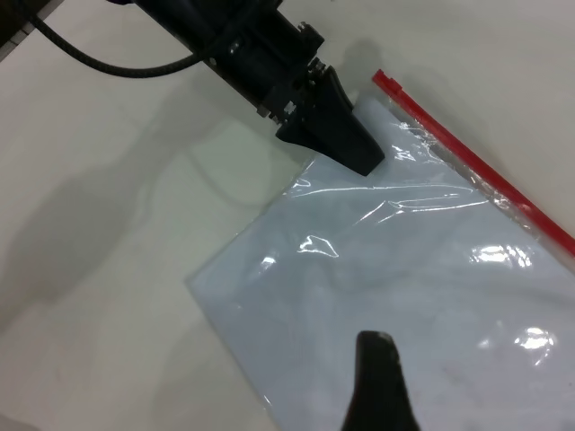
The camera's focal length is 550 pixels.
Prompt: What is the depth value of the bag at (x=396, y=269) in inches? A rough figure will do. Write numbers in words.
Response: Fifteen inches.

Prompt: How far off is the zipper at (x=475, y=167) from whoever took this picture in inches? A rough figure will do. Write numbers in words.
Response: Sixteen inches.

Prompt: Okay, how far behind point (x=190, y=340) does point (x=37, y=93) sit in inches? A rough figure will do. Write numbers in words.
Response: Eight inches.

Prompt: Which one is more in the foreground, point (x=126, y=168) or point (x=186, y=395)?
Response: Point (x=186, y=395).

